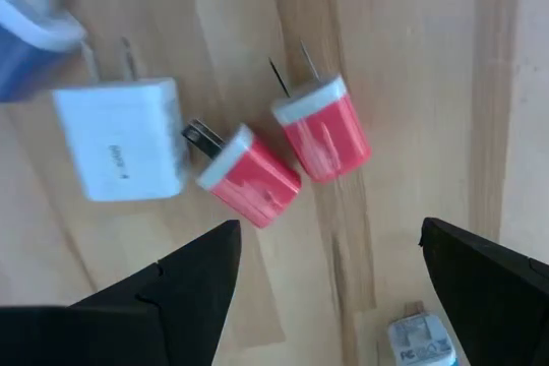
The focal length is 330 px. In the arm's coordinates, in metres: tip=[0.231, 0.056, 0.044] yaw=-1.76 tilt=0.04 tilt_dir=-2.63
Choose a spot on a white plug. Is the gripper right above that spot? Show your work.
White plug: pixel (121, 140)
Spot straight below the gripper: (326, 173)
Gap right in the picture ≈ -0.082 m
Gap up in the picture ≈ 0.026 m
Picture right, in the arm's axes = (cos(yaw), sin(yaw)) = (cos(-1.76), sin(-1.76)) = (-0.188, -0.982)
Picture up, in the arm's axes = (-sin(yaw), cos(yaw)) = (0.982, -0.188)
Move = gap right × picture right + gap up × picture up = -0.082 × (-0.188, -0.982) + 0.026 × (0.982, -0.188) = (0.041, 0.076) m
Goal = tip + move = (0.231, 0.056) + (0.041, 0.076) = (0.272, 0.132) m
Length of the move = √(0.041² + 0.076²) = 0.086 m
Lined up (within 0.02 m)? 0.086 ≥ 0.02, so no
